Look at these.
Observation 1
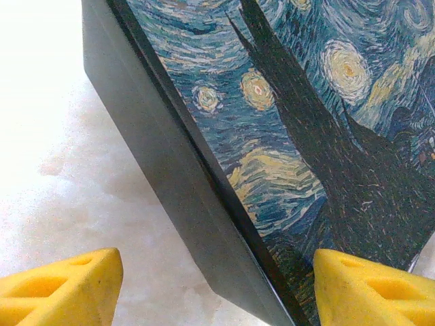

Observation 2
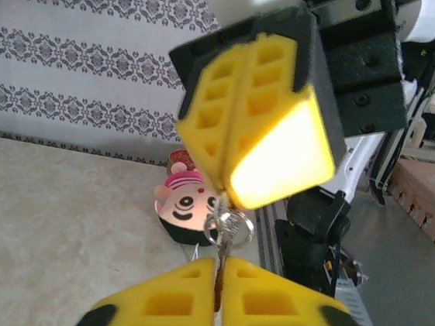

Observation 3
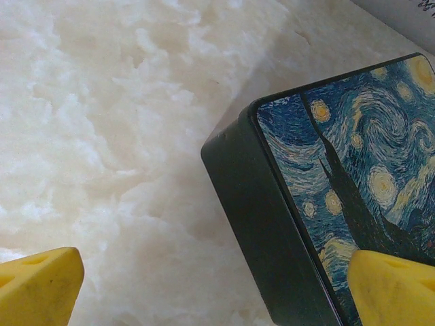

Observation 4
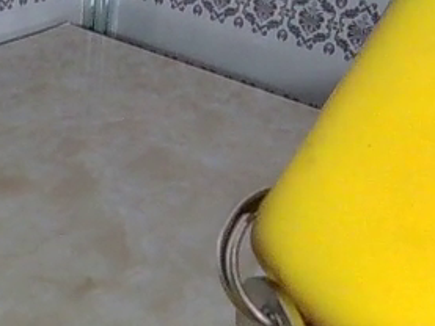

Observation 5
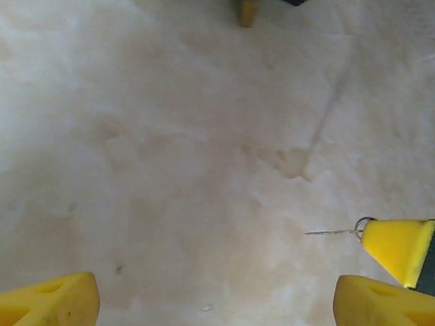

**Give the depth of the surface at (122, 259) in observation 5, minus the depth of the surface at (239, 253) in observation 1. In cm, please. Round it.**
7 cm.

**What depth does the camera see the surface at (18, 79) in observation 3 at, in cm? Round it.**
Approximately 19 cm.

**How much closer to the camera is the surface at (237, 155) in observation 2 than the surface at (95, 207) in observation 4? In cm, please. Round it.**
37 cm.

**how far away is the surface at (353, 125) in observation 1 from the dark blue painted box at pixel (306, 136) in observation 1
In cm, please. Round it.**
Approximately 3 cm.

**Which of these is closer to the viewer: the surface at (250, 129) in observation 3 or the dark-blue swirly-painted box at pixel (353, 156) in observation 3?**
The surface at (250, 129) in observation 3.

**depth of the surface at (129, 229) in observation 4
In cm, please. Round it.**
Approximately 45 cm.

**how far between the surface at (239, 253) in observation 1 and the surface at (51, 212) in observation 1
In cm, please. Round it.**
Approximately 11 cm.

